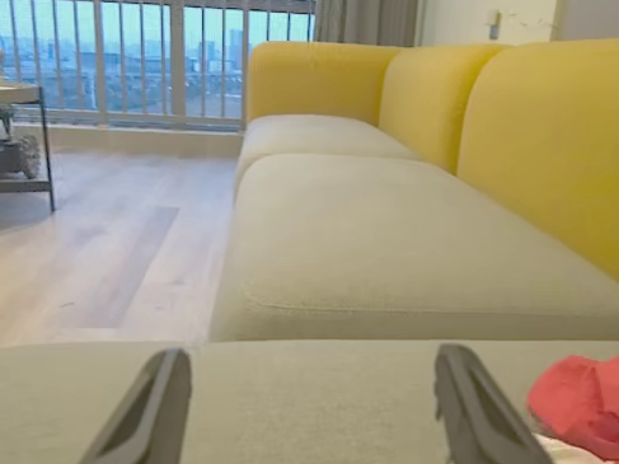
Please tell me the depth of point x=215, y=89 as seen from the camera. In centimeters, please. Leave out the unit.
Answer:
415.3
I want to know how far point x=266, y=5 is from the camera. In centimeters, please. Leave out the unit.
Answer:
403.1
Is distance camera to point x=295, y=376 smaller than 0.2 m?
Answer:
no
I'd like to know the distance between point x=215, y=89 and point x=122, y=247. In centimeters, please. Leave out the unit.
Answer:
231.0
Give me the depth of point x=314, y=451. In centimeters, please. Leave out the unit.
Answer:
37.1
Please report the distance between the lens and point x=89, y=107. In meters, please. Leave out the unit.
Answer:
4.149
